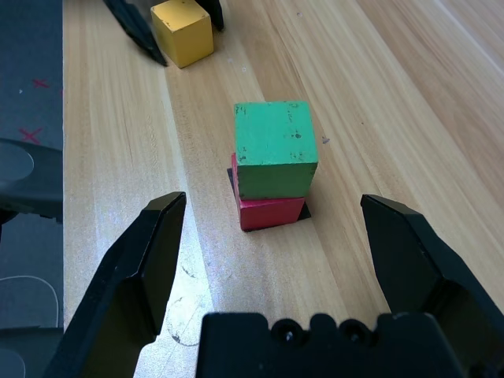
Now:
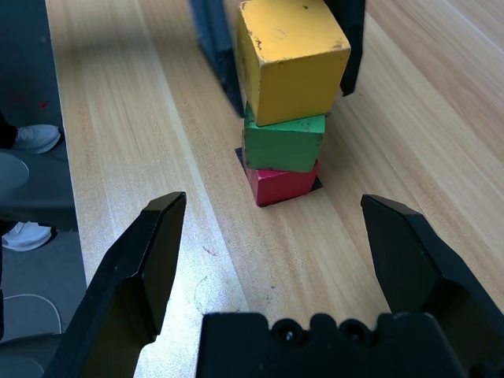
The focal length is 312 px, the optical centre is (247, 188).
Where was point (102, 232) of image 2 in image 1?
[86, 241]
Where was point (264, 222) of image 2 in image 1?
[246, 248]
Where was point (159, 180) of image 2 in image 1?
[148, 194]
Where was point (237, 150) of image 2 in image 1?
[229, 170]
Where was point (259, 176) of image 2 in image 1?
[243, 205]
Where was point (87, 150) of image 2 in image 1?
[82, 156]
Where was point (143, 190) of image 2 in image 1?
[131, 202]
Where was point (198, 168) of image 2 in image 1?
[188, 185]
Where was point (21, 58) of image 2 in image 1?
[48, 46]
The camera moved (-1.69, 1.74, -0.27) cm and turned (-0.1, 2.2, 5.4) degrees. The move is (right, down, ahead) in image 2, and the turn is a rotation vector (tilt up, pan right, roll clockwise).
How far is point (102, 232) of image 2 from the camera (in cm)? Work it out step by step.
Match in image 1: (86, 241)
Lens distortion: small
Corrected for the turn = (86, 241) rotated by (0.1, -2.2, -5.4) degrees = (76, 257)
Disparity in x = 76 − 102 = -26 px
Pixels from centre = 76 − 247 = -171 px
Depth = (focal length × move right − pixels from centre × move ahead) ÷ disparity = (312 × (-1.69) − (-171) × (-0.27)) ÷ (-26) = (-527.28 − 46.17) ÷ (-26) = -573.45 ÷ (-26) = 22.1 cm
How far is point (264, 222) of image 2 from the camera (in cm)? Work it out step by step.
Match in image 1: (246, 248)
Lens distortion: small
Corrected for the turn = (246, 248) rotated by (0.1, -2.2, -5.4) degrees = (240, 248)
Disparity in y = 248 − 222 = 26 px
Pixels from centre = 248 − 188 = 60 px
Depth = (focal length × move down − pixels from centre × move ahead) ÷ disparity = (312 × 1.74 − 60 × (-0.27)) ÷ 26 = (542.88 − (-16.2)) ÷ 26 = 559.08 ÷ 26 = 21.5 cm
